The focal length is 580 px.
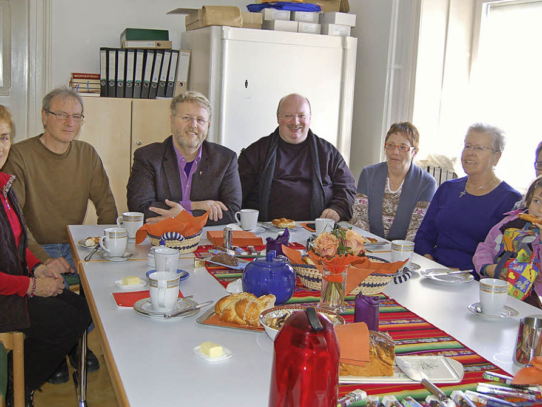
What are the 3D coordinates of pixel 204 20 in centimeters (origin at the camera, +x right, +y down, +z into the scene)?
(-43, -118, 372)

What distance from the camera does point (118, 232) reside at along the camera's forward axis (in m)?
1.90

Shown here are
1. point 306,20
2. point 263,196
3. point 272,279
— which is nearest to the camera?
point 272,279

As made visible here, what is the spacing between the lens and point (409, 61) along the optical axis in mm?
3644

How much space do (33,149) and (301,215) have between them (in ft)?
4.68

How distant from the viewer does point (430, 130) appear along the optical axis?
3.71 metres

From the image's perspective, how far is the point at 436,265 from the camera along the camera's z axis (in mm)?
2069

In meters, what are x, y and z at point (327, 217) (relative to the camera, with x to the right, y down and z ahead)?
(0.28, 0.07, 2.86)

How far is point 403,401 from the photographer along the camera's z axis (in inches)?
40.7

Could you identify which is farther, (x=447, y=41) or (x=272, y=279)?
(x=447, y=41)

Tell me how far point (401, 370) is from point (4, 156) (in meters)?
1.59

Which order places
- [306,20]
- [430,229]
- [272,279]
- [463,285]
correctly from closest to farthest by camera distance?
[272,279], [463,285], [430,229], [306,20]

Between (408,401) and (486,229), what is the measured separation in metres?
1.57

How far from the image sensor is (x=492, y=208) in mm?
2449

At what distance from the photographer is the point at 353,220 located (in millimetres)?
2964

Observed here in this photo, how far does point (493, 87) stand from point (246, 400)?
309 cm

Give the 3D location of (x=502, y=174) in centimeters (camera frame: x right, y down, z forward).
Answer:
(137, -17, 343)

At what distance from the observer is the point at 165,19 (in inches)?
167

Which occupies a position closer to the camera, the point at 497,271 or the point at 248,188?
the point at 497,271

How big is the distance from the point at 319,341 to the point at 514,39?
309cm

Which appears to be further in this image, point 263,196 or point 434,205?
point 263,196

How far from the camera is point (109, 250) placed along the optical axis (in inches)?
74.9

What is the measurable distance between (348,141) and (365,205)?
130 centimetres
